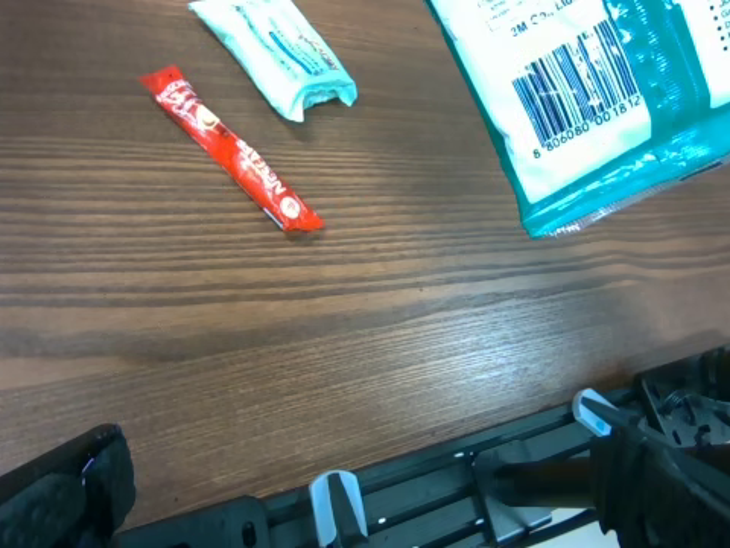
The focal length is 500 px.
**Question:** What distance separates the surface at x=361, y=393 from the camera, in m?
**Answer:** It's about 0.316 meters away.

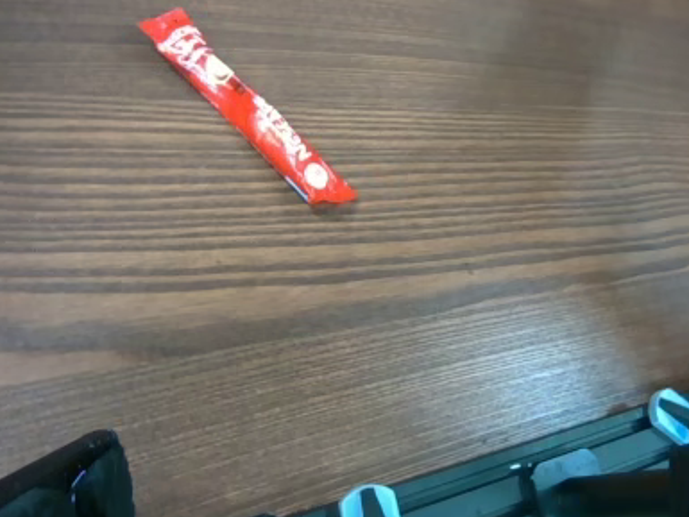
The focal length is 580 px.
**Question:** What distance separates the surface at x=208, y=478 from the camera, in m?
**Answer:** It's about 0.274 meters away.

